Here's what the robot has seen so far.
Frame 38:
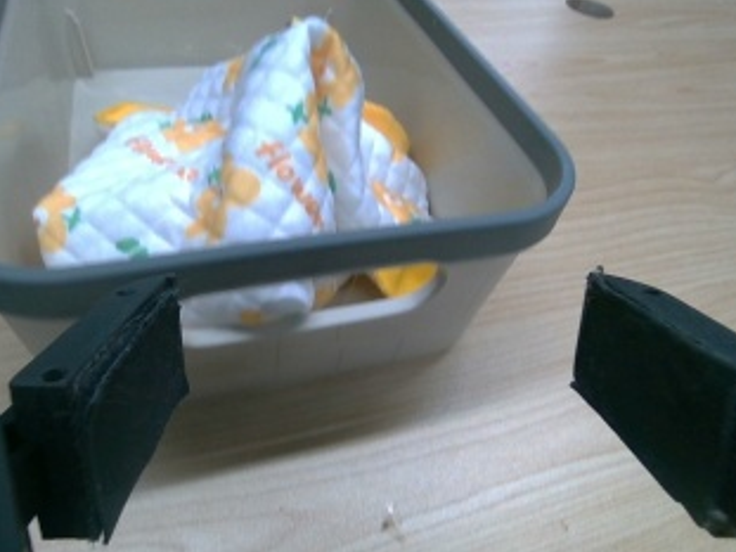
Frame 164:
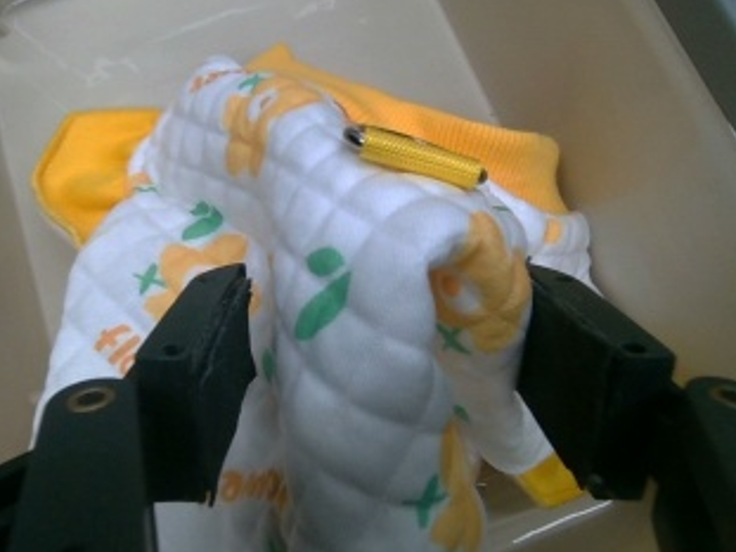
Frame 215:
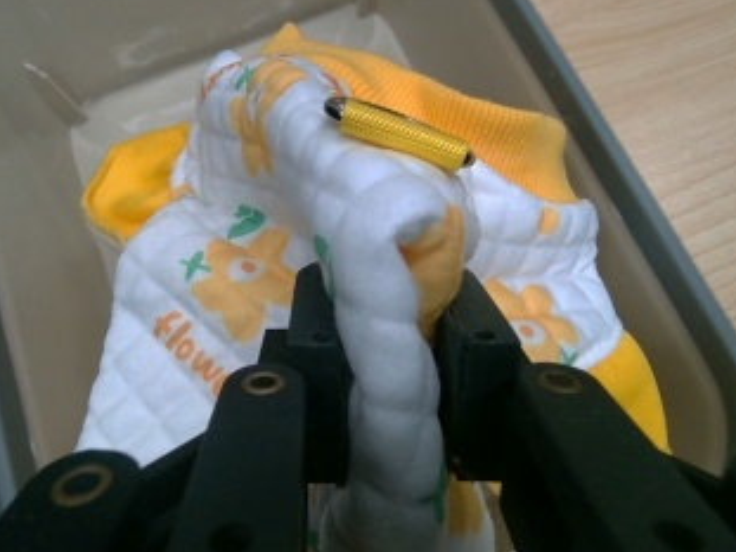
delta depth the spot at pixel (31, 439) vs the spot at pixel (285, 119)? about 4.8cm
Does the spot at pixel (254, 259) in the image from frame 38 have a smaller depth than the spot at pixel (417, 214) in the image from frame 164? nope
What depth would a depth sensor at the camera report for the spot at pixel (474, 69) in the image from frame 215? about 20.4cm
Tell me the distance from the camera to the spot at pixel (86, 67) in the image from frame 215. about 23.0cm
